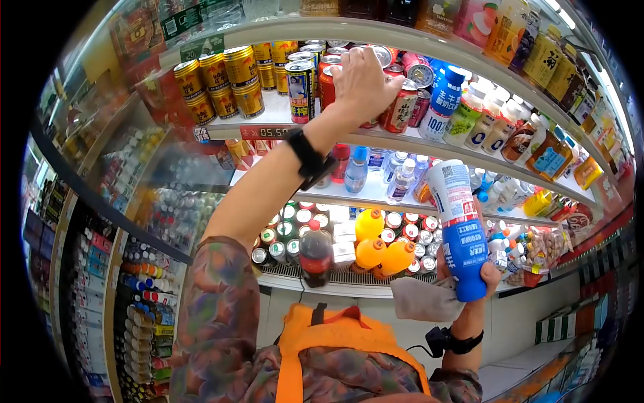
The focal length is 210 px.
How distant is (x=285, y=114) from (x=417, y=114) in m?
0.30

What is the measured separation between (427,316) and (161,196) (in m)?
1.13

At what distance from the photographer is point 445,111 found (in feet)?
1.09

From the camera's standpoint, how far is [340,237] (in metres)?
0.65

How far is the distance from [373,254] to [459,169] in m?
0.45

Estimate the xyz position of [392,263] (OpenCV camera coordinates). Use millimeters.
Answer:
(177, 179, 617)

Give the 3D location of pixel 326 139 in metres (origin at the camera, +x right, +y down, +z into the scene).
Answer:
(-0.012, -0.078, 0.233)

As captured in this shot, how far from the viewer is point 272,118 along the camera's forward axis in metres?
0.43

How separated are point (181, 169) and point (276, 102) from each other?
795 mm

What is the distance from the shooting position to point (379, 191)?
0.66 m

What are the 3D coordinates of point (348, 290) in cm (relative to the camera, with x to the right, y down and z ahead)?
(4.8, 33.6, 78.1)

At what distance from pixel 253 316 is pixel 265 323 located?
125.4 centimetres

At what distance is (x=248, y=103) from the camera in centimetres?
39.1

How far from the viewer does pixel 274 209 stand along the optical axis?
24.1cm

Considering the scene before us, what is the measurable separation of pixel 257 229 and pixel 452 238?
0.774 feet

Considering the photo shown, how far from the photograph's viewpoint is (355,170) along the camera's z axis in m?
0.58

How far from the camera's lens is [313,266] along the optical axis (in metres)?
0.62

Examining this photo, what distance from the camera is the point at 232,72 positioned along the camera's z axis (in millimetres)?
312
